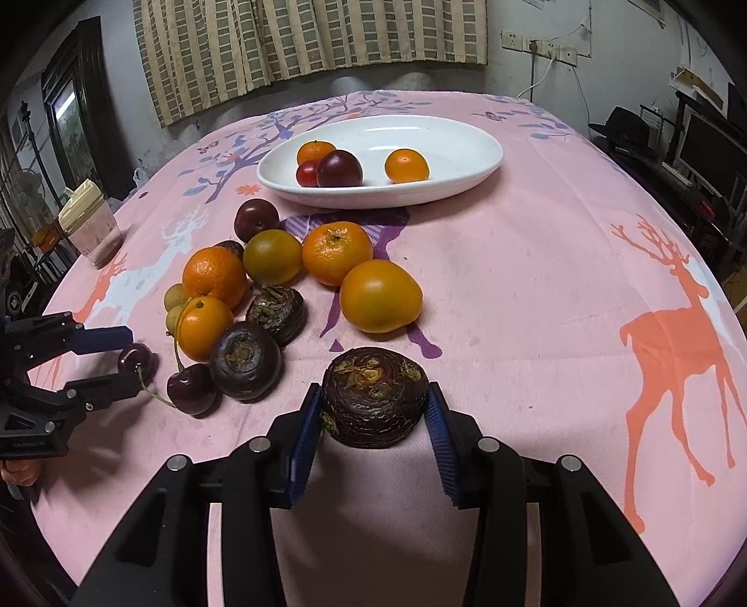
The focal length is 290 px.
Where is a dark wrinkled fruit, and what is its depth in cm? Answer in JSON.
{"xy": [374, 391], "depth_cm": 10.5}
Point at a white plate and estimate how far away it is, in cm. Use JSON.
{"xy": [460, 154], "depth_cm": 27.4}
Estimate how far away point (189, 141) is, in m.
0.991
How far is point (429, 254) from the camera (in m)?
0.184
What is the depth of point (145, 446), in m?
0.117
